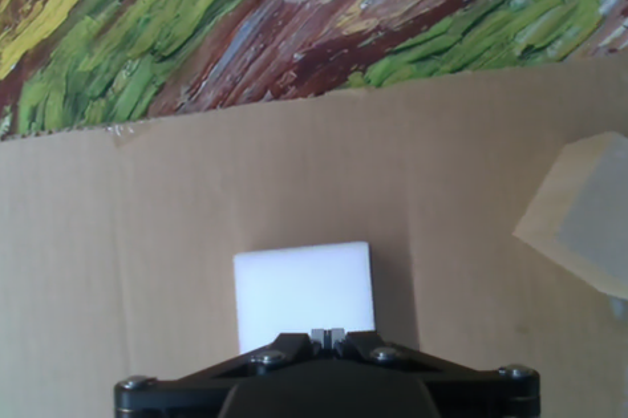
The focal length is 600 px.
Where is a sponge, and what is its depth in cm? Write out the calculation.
Pixel: (306, 292)
Edges: (236, 303), (371, 292)
Apparent size = √((371 − 236)² + (303 − 292)²) = 135 px
Real size ≈ 6.8 cm
Distance from the camera = focal length × real size / apparent size = 600 × 6.8 / 135 = 30.2 cm
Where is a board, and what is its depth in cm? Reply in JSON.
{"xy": [71, 259], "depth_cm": 33.5}
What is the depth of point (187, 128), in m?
0.342
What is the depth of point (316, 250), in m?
0.305
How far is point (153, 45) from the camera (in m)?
0.348
